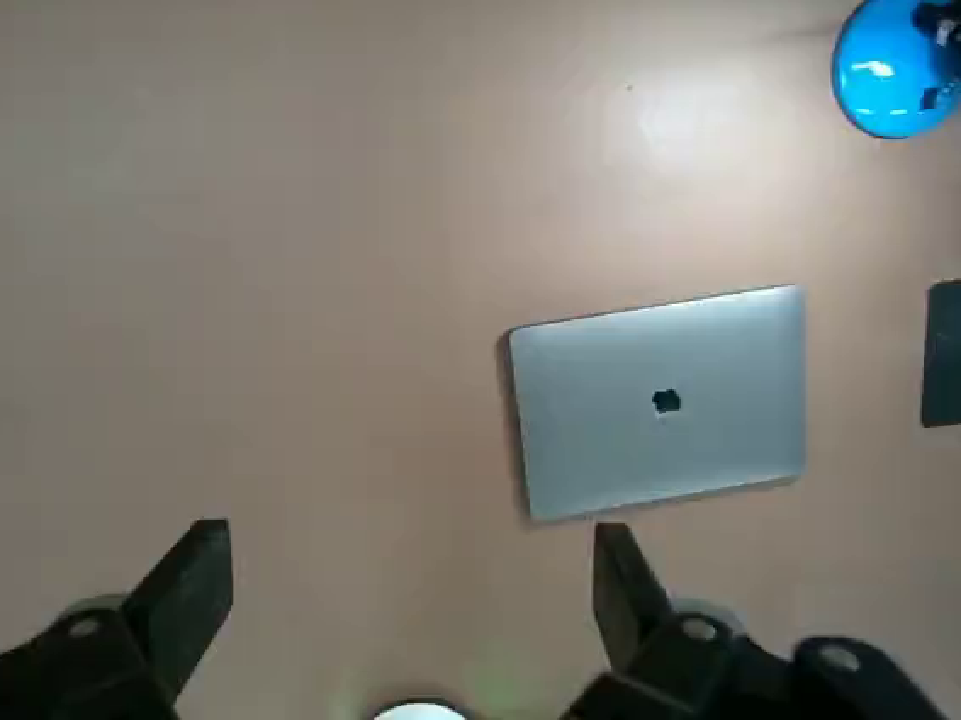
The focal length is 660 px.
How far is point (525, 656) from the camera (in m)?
0.74
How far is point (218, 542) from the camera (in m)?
0.14
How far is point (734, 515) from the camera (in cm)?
71.6
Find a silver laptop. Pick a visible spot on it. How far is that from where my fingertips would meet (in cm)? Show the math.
Where the fingertips would meet: at (416, 535), depth ≈ 15.6 cm
Silver laptop: at (669, 401), depth ≈ 66.8 cm
Forward = object depth − fingertip depth = 66.8 − 15.6 = 51.2 cm
Right of the fingertips ≈ 23.0 cm
Down from the fingertips ≈ 3.1 cm
Total distance = √(forward² + right² + down²) = √(51.2² + 23.0² + 3.1²) = 56.2 cm
